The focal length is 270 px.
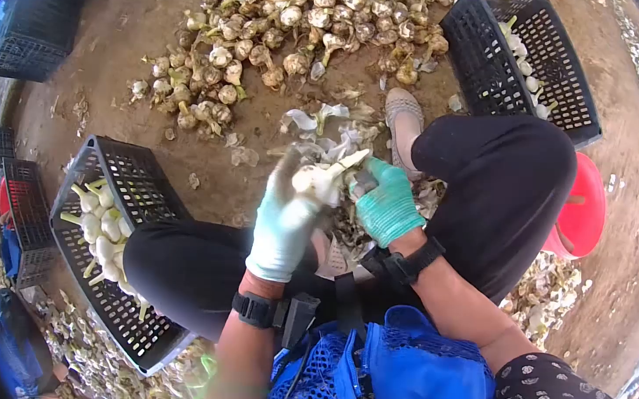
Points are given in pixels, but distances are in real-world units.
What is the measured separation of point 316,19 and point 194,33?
0.37 m

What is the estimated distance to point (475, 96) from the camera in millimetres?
579

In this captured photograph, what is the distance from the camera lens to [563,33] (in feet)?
1.27

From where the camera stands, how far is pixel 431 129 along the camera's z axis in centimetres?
46.4

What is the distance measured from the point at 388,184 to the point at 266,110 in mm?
450

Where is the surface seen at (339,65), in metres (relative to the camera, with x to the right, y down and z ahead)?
(0.039, -0.329, 0.604)

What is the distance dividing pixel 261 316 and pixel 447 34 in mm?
756

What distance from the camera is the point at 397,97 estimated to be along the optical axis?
572 millimetres

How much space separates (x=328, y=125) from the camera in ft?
2.02

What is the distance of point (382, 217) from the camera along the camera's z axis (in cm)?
25.4

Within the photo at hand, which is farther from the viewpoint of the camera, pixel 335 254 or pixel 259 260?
pixel 335 254

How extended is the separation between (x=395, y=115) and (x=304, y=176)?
365 mm

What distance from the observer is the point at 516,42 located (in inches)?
20.73

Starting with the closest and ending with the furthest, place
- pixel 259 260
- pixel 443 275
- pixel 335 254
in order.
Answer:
pixel 443 275 → pixel 259 260 → pixel 335 254

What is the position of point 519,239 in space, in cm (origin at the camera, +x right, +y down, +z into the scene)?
(21.7, 4.8, 23.3)

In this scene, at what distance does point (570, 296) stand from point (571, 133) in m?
0.63

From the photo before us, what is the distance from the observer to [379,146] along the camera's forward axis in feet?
2.02

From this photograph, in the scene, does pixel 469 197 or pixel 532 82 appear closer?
pixel 469 197

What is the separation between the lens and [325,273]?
1.646ft

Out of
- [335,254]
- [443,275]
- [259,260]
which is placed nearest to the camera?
[443,275]

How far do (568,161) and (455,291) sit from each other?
0.20 m

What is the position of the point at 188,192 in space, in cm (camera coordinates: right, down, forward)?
(-33.0, -1.3, 61.4)
